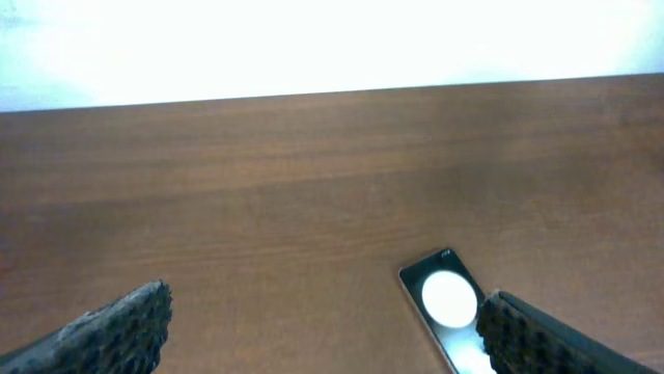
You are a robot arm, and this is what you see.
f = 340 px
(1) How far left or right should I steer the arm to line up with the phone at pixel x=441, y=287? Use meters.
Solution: 0.111 m to the right
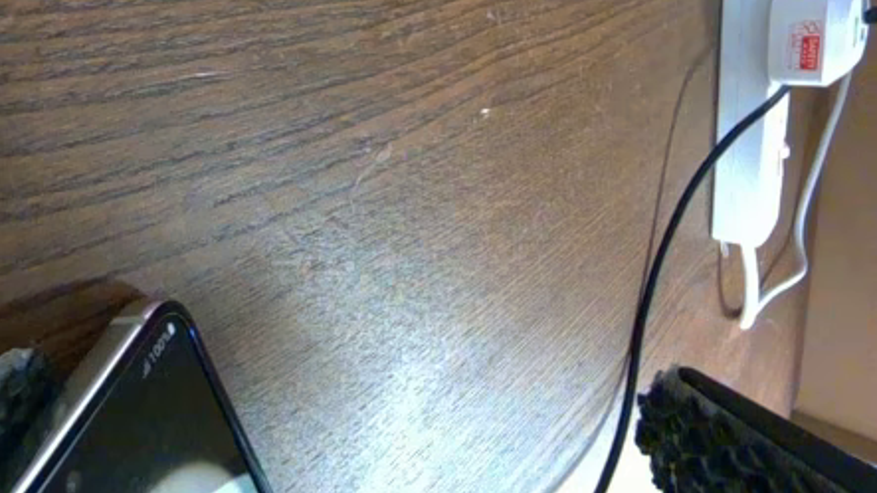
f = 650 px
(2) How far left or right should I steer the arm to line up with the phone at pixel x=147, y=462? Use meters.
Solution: 0.034 m to the left
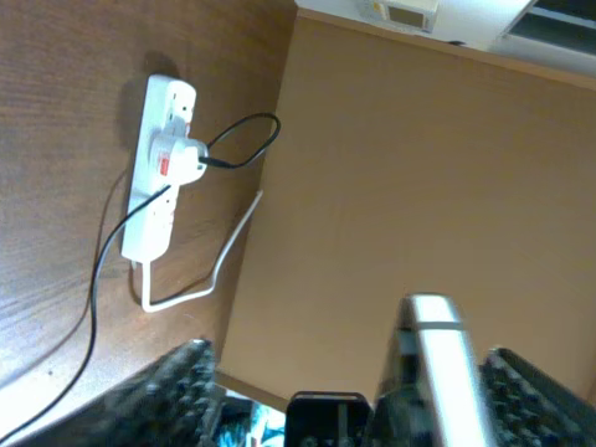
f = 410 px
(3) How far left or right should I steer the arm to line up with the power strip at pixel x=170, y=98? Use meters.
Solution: 0.192 m to the left
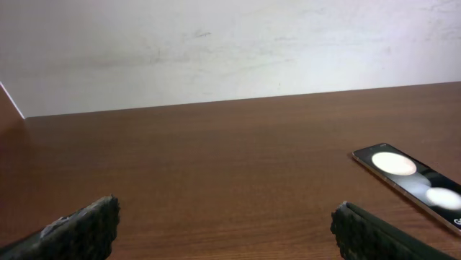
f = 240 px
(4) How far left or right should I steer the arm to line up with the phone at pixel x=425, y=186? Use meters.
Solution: 0.253 m to the right
